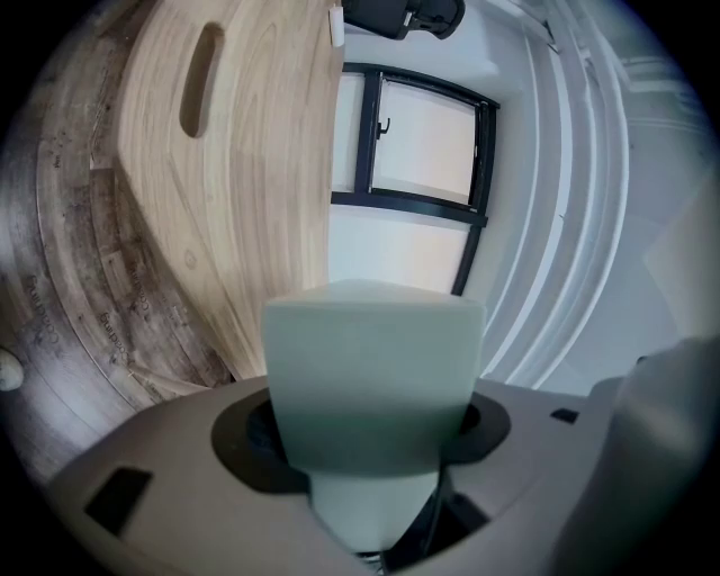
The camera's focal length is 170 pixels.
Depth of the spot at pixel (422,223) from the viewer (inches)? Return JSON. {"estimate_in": 41.5}
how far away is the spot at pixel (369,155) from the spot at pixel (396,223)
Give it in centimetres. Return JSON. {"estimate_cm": 44.3}
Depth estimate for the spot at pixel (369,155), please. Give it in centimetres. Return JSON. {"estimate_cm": 83.3}
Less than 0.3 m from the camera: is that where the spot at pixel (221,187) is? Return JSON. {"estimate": true}
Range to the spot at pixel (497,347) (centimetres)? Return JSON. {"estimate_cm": 103.8}
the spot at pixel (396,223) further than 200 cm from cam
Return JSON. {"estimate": false}
